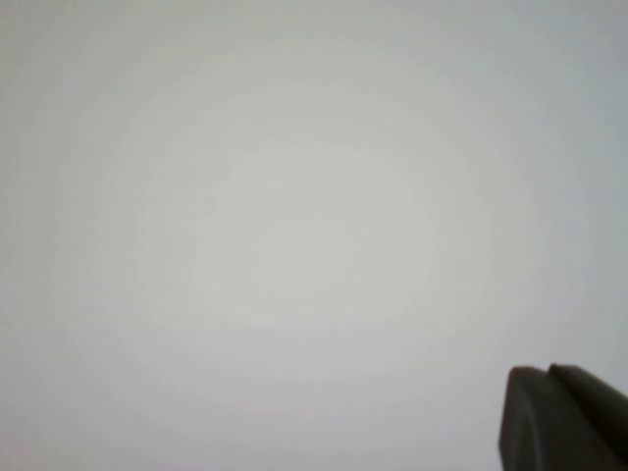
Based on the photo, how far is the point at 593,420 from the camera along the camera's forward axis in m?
0.094

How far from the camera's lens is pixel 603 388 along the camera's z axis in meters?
0.102
